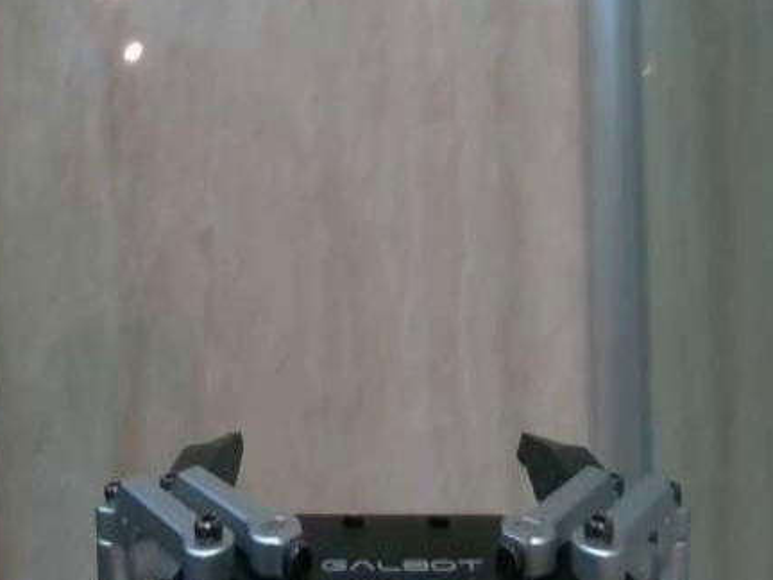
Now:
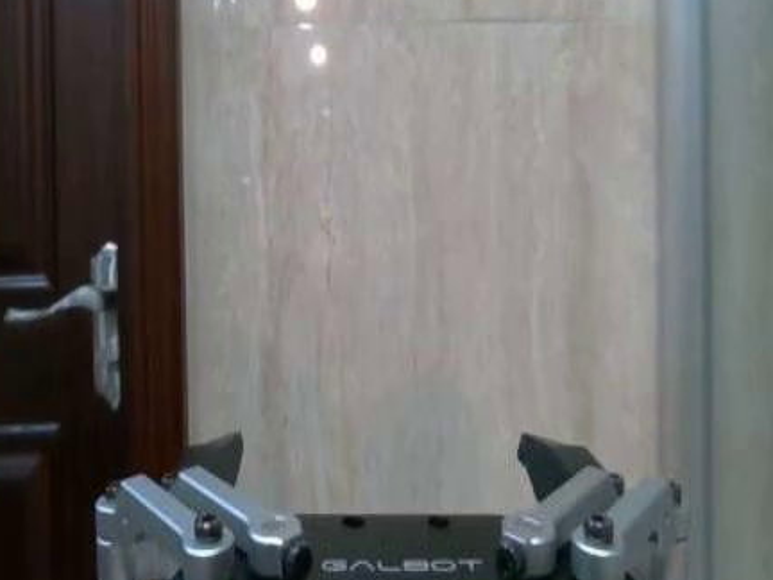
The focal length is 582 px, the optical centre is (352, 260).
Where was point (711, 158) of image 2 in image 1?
[642, 157]
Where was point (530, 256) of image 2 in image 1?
[456, 272]
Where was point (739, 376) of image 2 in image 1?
[667, 393]
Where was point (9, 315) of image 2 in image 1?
out of view
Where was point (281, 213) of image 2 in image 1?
[138, 223]
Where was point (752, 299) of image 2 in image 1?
[673, 309]
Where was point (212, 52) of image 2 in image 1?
out of view
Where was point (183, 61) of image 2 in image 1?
out of view
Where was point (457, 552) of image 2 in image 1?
on the gripper
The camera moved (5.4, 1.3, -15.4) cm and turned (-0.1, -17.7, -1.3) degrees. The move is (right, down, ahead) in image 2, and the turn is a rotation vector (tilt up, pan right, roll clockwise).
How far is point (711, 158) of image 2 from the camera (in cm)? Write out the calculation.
Match in image 1: (642, 157)
Lens distortion: small, but non-square pixels can throw off triangulation
Depth ~ 57.1 cm
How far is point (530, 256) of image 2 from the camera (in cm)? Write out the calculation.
Match in image 1: (456, 272)
Lens distortion: small
Corrected for the turn = (456, 272) rotated by (0.1, 17.7, 1.3) degrees = (659, 277)
Parallax in x = 659 - 530 = 129 px
Pixels from centre = 659 - 352 = 307 px
Depth = (focal length * move right - pixels from centre * move ahead) / parallax = (582 * 5.4 - 307 * (-15.4)) / 129 = (3142.8 - (-4727.8)) / 129 = 7870.6 / 129 = 61.0 cm
